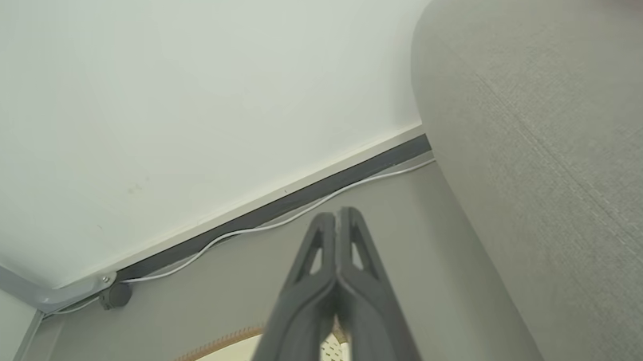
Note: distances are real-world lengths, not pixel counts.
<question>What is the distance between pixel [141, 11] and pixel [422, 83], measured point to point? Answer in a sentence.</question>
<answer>I get 17 in.</answer>
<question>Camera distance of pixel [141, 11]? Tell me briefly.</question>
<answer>Roughly 23 in from the viewpoint.</answer>
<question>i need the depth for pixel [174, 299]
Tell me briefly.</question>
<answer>About 33 in.</answer>
